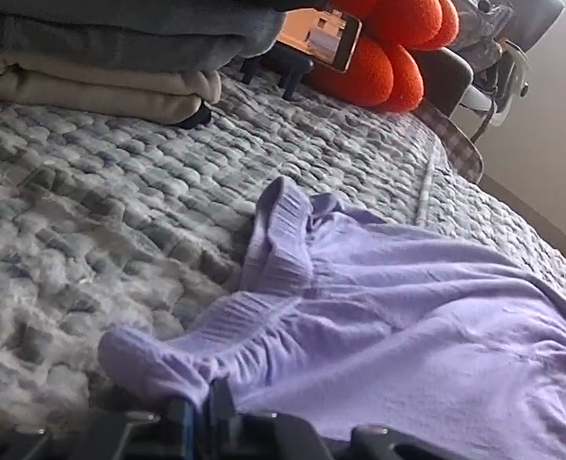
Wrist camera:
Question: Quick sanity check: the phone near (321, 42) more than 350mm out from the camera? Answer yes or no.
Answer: yes

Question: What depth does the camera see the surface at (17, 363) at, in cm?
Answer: That's 15.6cm.

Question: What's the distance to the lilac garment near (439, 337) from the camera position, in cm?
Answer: The depth is 24.8cm.

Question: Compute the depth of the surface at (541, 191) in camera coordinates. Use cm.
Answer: Estimated at 229.9cm.

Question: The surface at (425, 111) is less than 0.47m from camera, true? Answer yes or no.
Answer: no

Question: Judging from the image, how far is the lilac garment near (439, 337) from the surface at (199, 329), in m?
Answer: It's about 0.129m.

